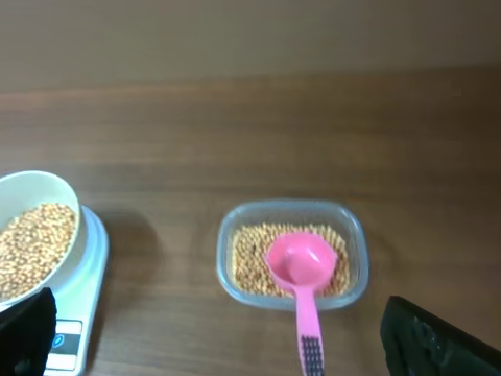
> How much does the wrist need to advance for the fingertips to be even with the white square scale at 78,292? (Unit: mm) Roughly is fine. Use a full sentence.
Projected onto the approach axis, the distance from the fingertips to the white square scale at 78,292 comes to 258 millimetres.
> Left or right: which way must the jaws travel to line up with the white square scale at 78,292? Use a full sentence.
To line up with the white square scale at 78,292, the gripper must shift left.
> Does the bowl at 293,212 lie on the left-hand or right-hand side of the gripper? Use a full sentence.
Aligning the TCP with the bowl at 293,212 requires a shift to the right.
